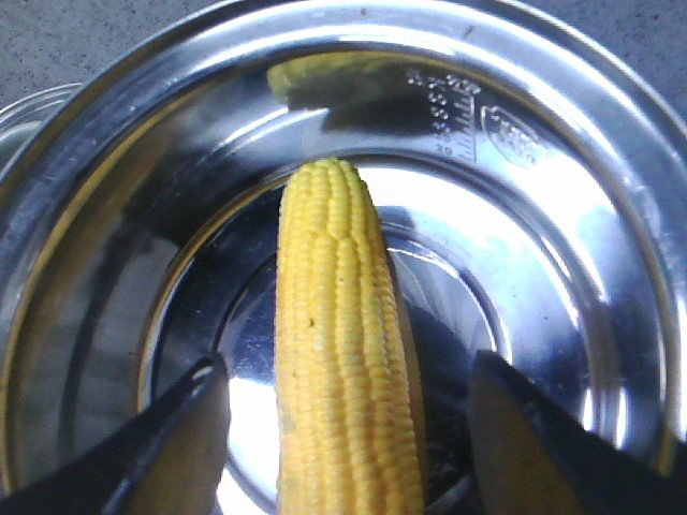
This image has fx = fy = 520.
**How much approach distance remains between the fingertips and the yellow corn cob at (337, 353) (centimeters)? Leave out the unit.**
4.3

**Find the left/right offset of the yellow corn cob at (337, 353) relative to the tips of the gripper. Answer in centimeters.**
left by 0.3

